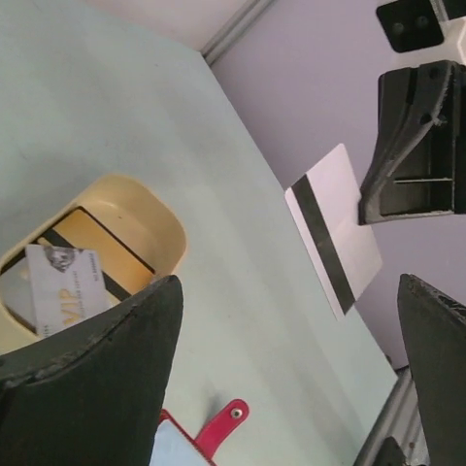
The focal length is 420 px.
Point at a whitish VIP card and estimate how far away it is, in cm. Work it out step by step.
Pixel: (63, 267)
Opposite edges: (31, 291), (103, 281)
Span in pixels = sqrt((103 - 31)^2 + (291 - 281)^2) = 73 px
True span ≈ 5.2 cm
Depth = focal length * true span / span in pixels = 420 * 5.2 / 73 = 29.9 cm
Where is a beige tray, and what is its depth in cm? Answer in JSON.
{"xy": [120, 203], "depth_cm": 40.6}
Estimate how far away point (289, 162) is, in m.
0.81
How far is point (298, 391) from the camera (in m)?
0.48
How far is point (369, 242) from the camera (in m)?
0.25
